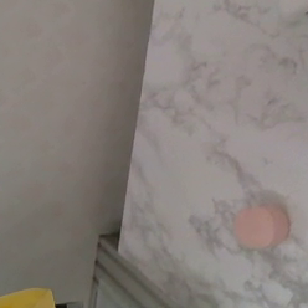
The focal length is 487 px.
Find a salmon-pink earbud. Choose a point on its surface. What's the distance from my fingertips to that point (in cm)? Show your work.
Where the fingertips would meet: pixel (188, 306), depth: about 9.4 cm
Salmon-pink earbud: pixel (261, 224), depth: about 47.0 cm
Forward = object depth - fingertip depth = 47.0 - 9.4 = 37.6 cm
Right of the fingertips: about 7.5 cm
Down from the fingertips: about 6.4 cm
Total distance = sqrt(forward^2 + right^2 + down^2) = sqrt(37.6^2 + 7.5^2 + 6.4^2) = 38.9 cm
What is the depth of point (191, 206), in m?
0.61
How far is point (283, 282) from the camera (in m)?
0.48
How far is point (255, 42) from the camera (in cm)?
52.8
